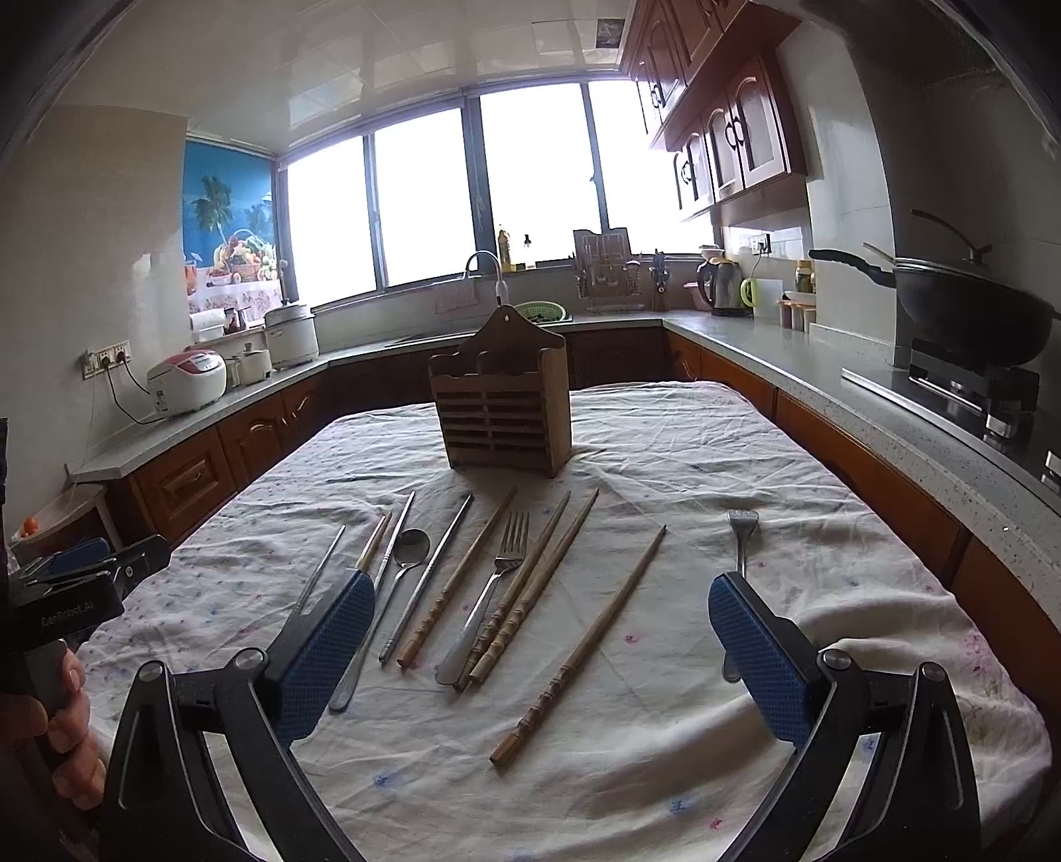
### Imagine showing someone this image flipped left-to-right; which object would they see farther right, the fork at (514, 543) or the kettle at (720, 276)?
The fork

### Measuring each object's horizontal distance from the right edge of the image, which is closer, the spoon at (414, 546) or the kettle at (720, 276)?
The kettle

